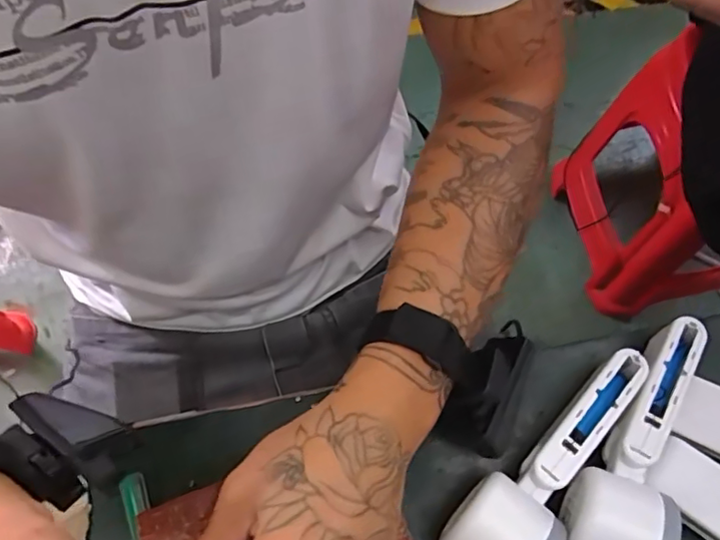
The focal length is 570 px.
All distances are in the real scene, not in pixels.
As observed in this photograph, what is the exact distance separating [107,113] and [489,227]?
0.206 meters

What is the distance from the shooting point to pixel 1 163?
31.6cm

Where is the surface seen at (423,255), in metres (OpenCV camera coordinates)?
(0.037, -0.007, 0.325)

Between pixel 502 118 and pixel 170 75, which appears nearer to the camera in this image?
pixel 170 75

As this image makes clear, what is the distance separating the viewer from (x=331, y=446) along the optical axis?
269 mm

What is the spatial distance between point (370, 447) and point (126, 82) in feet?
0.671

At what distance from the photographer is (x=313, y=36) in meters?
0.295

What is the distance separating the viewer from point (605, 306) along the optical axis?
108.6cm

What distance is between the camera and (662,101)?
2.669 ft

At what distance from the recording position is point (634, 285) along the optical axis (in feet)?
3.297

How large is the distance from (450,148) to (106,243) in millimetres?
238

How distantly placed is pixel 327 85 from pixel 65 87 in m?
0.127

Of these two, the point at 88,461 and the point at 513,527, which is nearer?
the point at 88,461

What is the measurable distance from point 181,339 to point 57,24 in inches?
13.21

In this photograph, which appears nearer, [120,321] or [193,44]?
[193,44]

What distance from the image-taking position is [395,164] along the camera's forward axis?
484mm

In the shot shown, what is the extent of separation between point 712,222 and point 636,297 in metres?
0.352

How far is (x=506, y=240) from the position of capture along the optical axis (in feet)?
1.092

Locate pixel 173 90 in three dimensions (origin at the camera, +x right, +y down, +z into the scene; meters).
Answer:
(-0.088, -0.085, 0.294)

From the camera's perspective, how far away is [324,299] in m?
0.550

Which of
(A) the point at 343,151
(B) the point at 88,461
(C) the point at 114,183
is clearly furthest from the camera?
(A) the point at 343,151

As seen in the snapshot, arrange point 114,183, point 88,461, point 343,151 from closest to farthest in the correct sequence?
point 88,461, point 114,183, point 343,151

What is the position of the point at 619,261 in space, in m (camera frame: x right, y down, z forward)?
(0.468, -0.012, 0.996)
